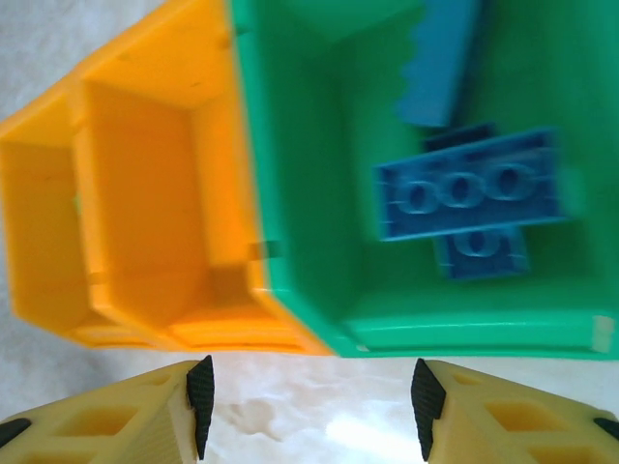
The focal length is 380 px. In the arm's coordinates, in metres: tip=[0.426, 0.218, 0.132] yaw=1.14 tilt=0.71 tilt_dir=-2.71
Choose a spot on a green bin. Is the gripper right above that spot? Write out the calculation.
Green bin: at (318, 194)
Spot straight below the gripper: (410, 320)
Gap right in the image: about -0.042 m
Gap up in the image: about 0.053 m
Image right, in the arm's axes = (cos(yaw), sin(yaw)) = (cos(1.14), sin(1.14)) = (0.418, 0.909)
Image up, in the arm's axes = (-sin(yaw), cos(yaw)) = (-0.909, 0.418)
Move = gap right * image right + gap up * image up = -0.042 * (0.418, 0.909) + 0.053 * (-0.909, 0.418) = (-0.066, -0.016) m
New position = tip + move = (0.426, 0.218) + (-0.066, -0.016) = (0.360, 0.202) m
Length of the move = sqrt((-0.066)^2 + (-0.016)^2) = 0.068 m
Lined up (within 0.02 m)? 0.068 >= 0.02, so no
